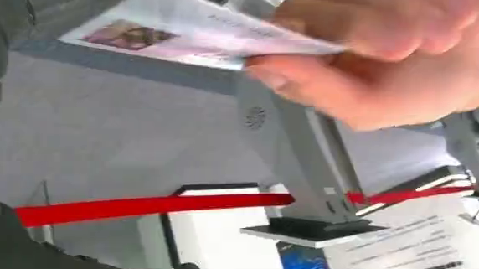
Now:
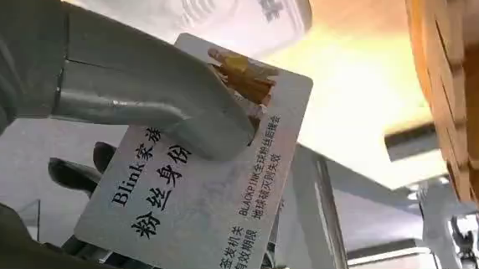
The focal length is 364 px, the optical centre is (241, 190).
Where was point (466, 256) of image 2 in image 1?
out of view
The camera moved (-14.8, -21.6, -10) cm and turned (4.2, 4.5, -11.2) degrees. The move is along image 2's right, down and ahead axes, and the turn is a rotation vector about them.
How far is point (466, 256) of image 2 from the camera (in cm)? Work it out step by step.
In image 1: out of view, so can't triangulate
Depth by eye ~ 193.4 cm
